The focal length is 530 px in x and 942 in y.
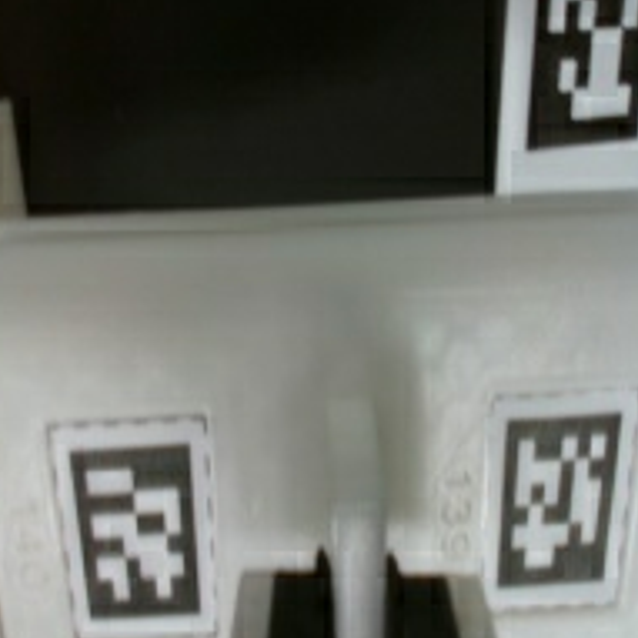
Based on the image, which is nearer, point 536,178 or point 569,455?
point 569,455

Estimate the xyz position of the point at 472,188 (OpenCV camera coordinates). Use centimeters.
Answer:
(5.7, -2.7, 19.6)

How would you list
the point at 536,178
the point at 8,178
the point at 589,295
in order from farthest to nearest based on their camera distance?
the point at 536,178, the point at 8,178, the point at 589,295

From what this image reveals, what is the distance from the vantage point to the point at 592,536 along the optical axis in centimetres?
12.2

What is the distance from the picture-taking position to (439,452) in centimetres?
11.8

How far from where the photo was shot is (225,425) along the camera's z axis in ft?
0.380

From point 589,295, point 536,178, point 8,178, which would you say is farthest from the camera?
point 536,178

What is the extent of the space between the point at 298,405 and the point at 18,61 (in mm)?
109

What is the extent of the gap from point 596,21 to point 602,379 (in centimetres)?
11.2

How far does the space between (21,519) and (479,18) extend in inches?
6.39

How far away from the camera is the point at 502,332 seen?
112mm

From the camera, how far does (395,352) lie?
0.113m

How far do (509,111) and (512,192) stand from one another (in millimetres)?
17

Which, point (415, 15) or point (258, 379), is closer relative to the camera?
point (258, 379)

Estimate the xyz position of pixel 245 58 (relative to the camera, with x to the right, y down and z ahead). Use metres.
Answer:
(-0.024, -0.047, 0.172)

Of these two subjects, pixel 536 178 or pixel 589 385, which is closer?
pixel 589 385

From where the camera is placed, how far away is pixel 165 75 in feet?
0.550

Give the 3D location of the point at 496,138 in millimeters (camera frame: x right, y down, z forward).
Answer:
(65, -37, 194)

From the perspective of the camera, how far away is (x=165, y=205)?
0.574 ft

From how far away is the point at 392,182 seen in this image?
0.189 meters

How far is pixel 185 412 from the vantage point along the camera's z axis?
0.115 metres

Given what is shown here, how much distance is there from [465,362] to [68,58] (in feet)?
0.417
